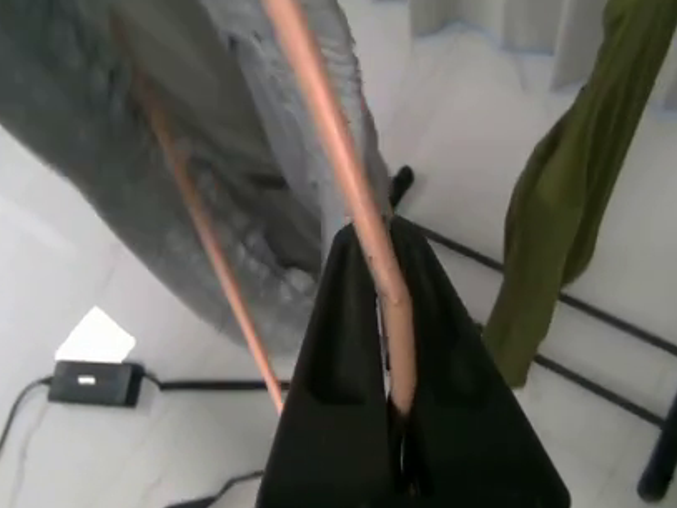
The range from the camera to the spot at (x=192, y=353) is 123.6 centimeters.
The picture puts the spot at (x=549, y=112) at a depth of 133.3 centimeters.
The distance between the camera and the spot at (x=657, y=490) comes out to 96.0 centimeters.
The spot at (x=609, y=387) sits 105.8 centimeters from the camera.
